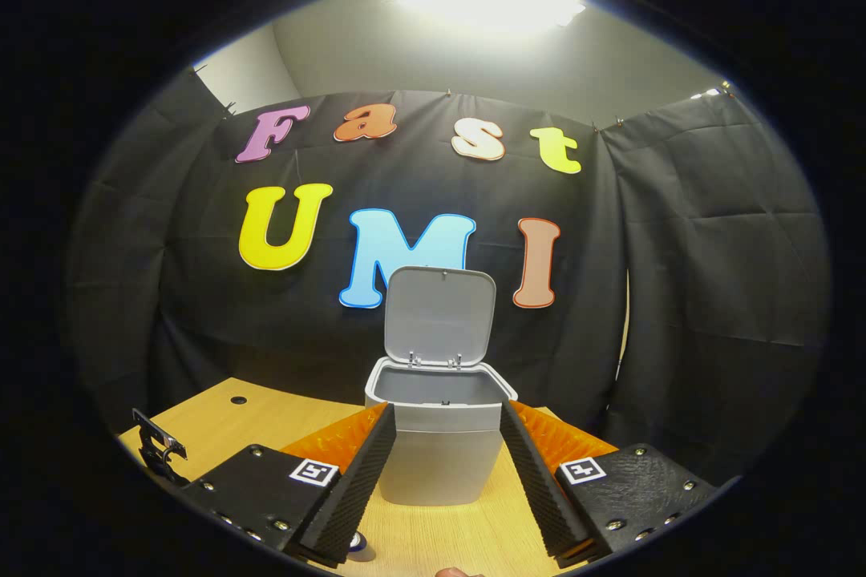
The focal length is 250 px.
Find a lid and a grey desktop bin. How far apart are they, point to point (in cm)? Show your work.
Lid: pixel (439, 301), depth ≈ 42.7 cm
Grey desktop bin: pixel (447, 391), depth ≈ 45.0 cm
Gap in the image plane ≈ 19.3 cm
Depth gap = 45.0 - 42.7 = 2.3 cm
Total distance = sqrt(gap in the image plane^2 + depth gap^2) = sqrt(19.3^2 + 2.3^2) = 19.4 cm
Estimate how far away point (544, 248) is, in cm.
68.9
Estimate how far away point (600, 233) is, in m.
0.702
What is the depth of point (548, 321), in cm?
72.6
